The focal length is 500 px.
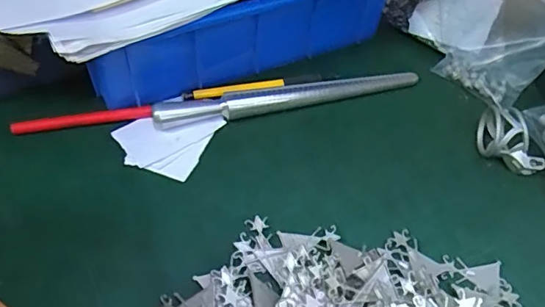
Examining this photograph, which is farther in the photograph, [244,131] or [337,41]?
[337,41]

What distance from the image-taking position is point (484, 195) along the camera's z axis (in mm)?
393

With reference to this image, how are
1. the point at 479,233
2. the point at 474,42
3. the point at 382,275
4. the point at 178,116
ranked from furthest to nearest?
the point at 474,42
the point at 178,116
the point at 479,233
the point at 382,275

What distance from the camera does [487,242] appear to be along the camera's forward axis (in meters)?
0.367

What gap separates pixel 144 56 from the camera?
15.96 inches

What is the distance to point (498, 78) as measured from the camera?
1.515ft

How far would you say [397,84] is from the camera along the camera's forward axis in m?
0.457

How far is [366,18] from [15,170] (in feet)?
1.077

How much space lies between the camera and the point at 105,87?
42.3cm

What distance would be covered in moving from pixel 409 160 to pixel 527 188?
0.094m

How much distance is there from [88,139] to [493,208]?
0.326 metres

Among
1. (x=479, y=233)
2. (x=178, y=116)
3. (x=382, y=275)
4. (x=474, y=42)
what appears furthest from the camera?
(x=474, y=42)

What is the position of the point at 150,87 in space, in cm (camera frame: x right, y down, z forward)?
(-10.6, -5.8, 43.5)

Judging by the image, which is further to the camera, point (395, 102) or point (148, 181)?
point (395, 102)

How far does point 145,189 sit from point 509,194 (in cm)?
28.6

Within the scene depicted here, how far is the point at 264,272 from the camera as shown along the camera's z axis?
342 mm

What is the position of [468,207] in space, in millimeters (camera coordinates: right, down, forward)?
(151, 42, 384)

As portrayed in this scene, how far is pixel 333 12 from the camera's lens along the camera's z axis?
43.9cm

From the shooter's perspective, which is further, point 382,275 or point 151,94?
point 151,94

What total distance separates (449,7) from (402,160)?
0.518 feet

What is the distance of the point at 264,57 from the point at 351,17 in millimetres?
86

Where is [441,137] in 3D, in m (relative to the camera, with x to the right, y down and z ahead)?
(0.145, -0.013, 0.427)

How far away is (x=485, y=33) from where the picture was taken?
0.467m
